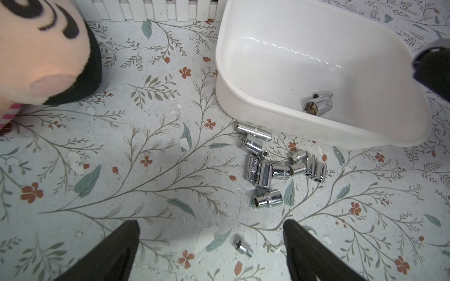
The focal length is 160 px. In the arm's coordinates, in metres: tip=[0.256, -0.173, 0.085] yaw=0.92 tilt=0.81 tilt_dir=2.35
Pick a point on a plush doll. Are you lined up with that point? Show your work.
Plush doll: pixel (50, 60)
Spot straight below the gripper: (203, 214)
Offset right in the picture ~ -0.125 m
Offset up in the picture ~ 0.110 m
Picture right, in the arm's axes = (cos(yaw), sin(yaw)) = (cos(0.92), sin(0.92)) = (0.606, 0.796)
Picture up, in the arm's axes = (-sin(yaw), cos(yaw)) = (-0.796, 0.606)
Move = offset right * picture right + offset up * picture up = -0.125 * (0.606, 0.796) + 0.110 * (-0.796, 0.606) = (-0.163, -0.033) m
Target = tip + move = (0.256, -0.173) + (-0.163, -0.033) = (0.093, -0.206) m
Length of the move = sqrt((-0.163)**2 + (-0.033)**2) = 0.166 m
Lined up (within 0.02 m)? 0.166 >= 0.02, so no
